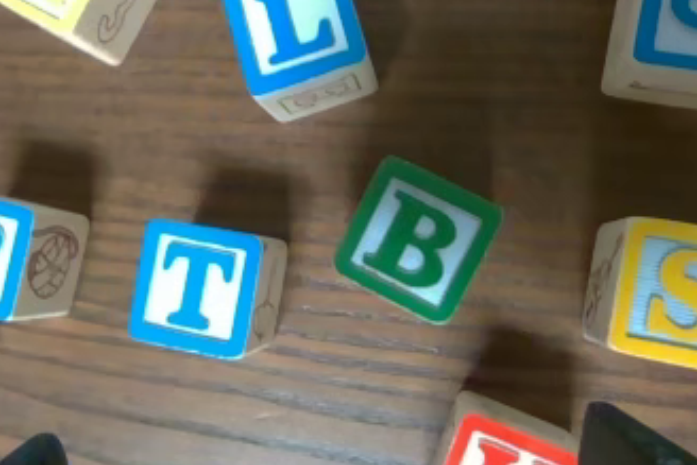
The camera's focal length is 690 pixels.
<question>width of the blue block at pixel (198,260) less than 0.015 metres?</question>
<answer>No.</answer>
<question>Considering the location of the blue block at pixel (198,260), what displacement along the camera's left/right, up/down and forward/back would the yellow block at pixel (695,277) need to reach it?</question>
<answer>Left: 0.109 metres, up: 0.003 metres, forward: 0.021 metres.</answer>
